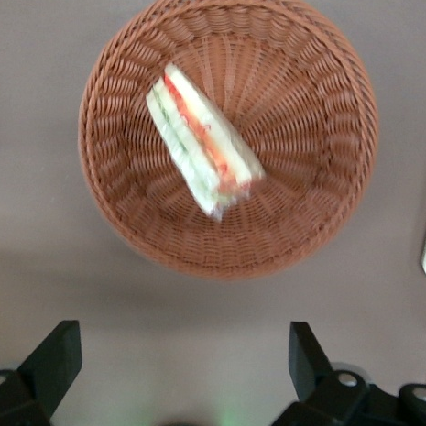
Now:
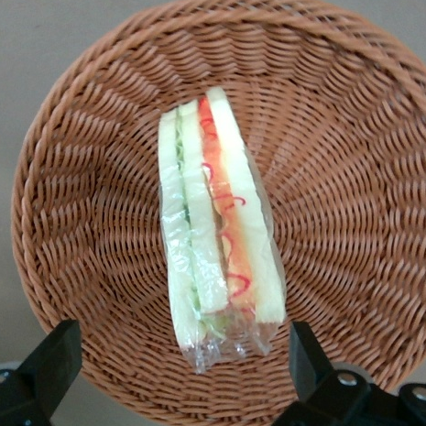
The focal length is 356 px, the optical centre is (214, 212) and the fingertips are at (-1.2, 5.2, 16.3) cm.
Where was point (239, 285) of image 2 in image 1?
[222, 169]
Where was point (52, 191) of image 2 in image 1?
[104, 150]
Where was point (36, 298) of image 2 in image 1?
[112, 218]
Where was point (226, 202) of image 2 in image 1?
[201, 131]
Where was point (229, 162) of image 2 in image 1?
[193, 108]
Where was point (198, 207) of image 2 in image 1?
[188, 140]
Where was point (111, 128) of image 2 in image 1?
[125, 100]
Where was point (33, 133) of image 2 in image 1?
[81, 117]
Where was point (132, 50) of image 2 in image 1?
[125, 51]
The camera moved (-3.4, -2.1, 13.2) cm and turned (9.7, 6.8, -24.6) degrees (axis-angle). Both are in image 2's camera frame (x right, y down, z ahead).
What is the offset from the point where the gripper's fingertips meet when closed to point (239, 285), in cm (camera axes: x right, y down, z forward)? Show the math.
Same point in image 1: (222, 169)
Lens distortion: small
Without the rotation = (222, 169) rotated by (-9.7, -6.8, 24.6) degrees = (185, 226)
Parallax in y = 226 − 285 = -59 px
Pixels from centre = 226 − 212 = 14 px
Depth = (focal length × move down − pixels from centre × move ahead) / parallax = (356 × (-2.1) − 14 × 13.2) / (-59) = (-747.6 − 184.8) / (-59) = -932.4 / (-59) = 15.8 cm
Right of the camera = (x − centre x) × depth / focal length = (239 − 214) × 15.8 / 356 = 1.1 cm
Down from the camera = (y − centre y) × depth / focal length = (285 − 212) × 15.8 / 356 = 3.2 cm
From the fingertips = (right, down, depth) − fingertips = (1.1, 3.2, 15.8) − (-1.2, 5.2, 16.3) = (2.3, -2.0, -0.5) cm
Between the fingers? no
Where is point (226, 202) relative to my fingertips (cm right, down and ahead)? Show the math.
Same point in image 1: (201, 131)
Lens distortion: small
Without the rotation = (201, 131) rotated by (-9.7, -6.8, 24.6) degrees = (182, 184)
Parallax in x = 182 − 226 = -44 px
Pixels from centre = 182 − 214 = -32 px
Depth = (focal length × move right − pixels from centre × move ahead) / parallax = (356 × (-3.4) − (-32) × 13.2) / (-44) = (-1210.4 − (-422.4)) / (-44) = -788 / (-44) = 17.9 cm
Right of the camera = (x − centre x) × depth / focal length = (226 − 214) × 17.9 / 356 = 0.6 cm
Down from the camera = (y − centre y) × depth / focal length = (202 − 212) × 17.9 / 356 = -0.5 cm
From the fingertips = (right, down, depth) − fingertips = (0.6, -0.5, 17.9) − (-1.2, 5.2, 16.3) = (1.8, -5.7, 1.6) cm
Between the fingers? no
